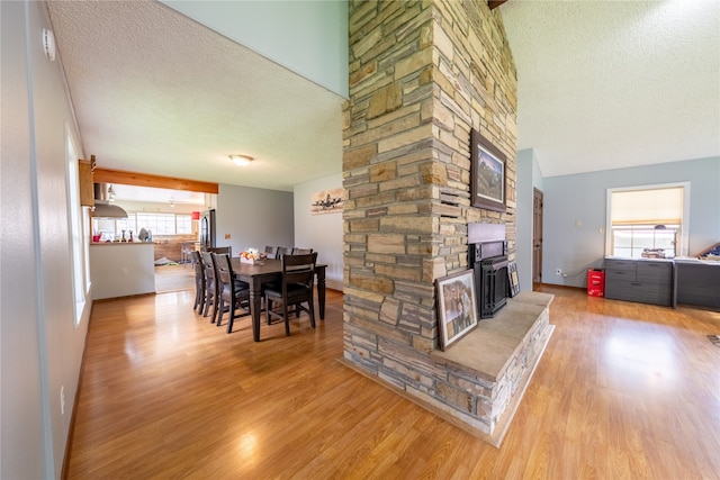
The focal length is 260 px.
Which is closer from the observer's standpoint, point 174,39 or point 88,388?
point 174,39

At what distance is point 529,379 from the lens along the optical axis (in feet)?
6.95

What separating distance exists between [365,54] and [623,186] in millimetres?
5497

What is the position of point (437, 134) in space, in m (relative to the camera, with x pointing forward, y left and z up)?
(1.75, -0.52, 0.71)

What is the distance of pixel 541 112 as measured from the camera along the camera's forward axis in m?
3.52

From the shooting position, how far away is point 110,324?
131 inches

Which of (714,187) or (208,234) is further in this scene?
(208,234)

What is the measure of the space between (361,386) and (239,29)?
260cm

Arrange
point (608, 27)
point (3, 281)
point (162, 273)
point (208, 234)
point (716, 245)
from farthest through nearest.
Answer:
point (162, 273) > point (208, 234) > point (716, 245) > point (608, 27) > point (3, 281)

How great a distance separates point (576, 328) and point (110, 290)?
23.2 ft

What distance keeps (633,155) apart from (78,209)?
7.71 m

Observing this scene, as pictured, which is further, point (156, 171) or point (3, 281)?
point (156, 171)

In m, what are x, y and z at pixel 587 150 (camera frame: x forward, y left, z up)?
(4.34, -3.79, 1.50)

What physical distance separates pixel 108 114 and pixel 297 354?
2.94 m

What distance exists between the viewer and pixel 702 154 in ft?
13.4

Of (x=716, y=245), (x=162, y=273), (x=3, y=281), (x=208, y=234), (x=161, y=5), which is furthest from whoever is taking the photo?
(x=162, y=273)

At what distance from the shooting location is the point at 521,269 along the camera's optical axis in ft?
14.0

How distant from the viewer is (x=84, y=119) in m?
2.61

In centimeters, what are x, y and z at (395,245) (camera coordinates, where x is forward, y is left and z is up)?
(192, -26, -4)

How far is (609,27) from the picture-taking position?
2.44 metres

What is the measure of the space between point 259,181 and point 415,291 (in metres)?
5.07

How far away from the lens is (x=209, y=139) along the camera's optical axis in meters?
3.21

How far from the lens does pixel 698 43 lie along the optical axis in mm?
2471
